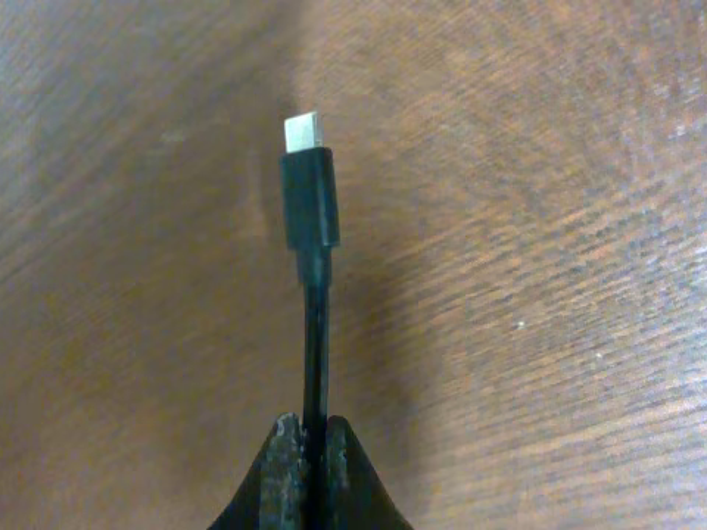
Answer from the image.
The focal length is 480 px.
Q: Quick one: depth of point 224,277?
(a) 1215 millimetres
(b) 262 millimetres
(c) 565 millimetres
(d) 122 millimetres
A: d
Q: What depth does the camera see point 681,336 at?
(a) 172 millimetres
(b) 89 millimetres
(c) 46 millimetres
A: b
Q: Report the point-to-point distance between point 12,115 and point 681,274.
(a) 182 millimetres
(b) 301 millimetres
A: a
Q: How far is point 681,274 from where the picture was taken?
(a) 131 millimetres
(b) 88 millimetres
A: b
